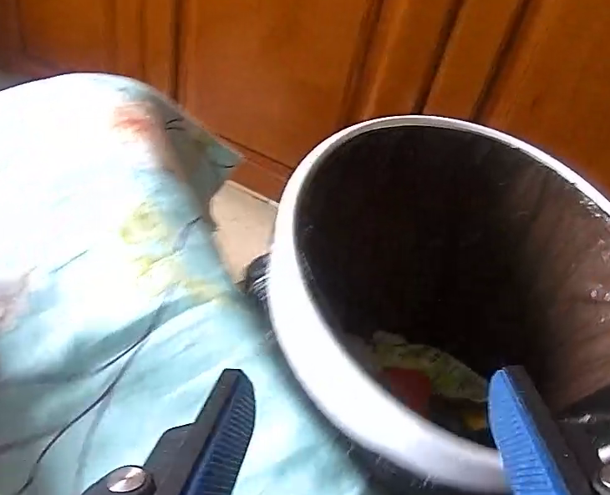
1. How far off is the pale green tablecloth at [97, 260] from whoever took this picture?
22.1 cm
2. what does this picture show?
a gripper held over an open bin with some rubbish in the bottom, beside a pale floral cloth and wooden cabinets.
3. Straight-line distance, the surface at [490, 42] to the pale green tablecloth at [97, 260]?
42.2 cm
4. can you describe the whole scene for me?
two blue-padded gripper fingers reach in from the bottom of the view, near a round bin with a pale rim and a dark inside that holds a few bits of rubbish. a pale blue-green cloth with a floral pattern is draped on the left. behind them are brown wooden cabinet doors and a patch of light floor.
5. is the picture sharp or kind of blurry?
a bit soft and blurry
